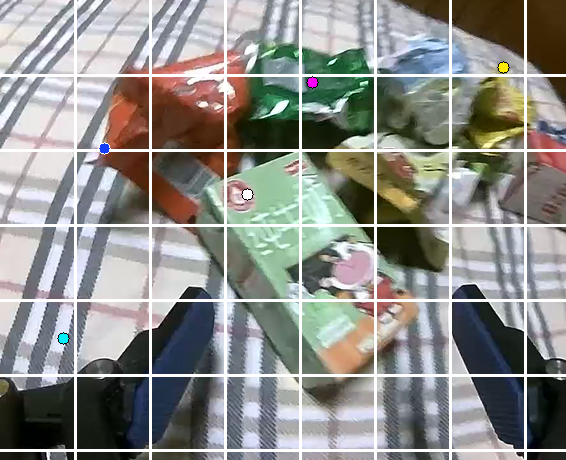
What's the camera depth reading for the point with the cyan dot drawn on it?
134 millimeters
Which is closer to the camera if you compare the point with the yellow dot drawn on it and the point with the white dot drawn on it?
the point with the white dot drawn on it
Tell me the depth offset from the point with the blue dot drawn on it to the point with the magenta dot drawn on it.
62 millimeters
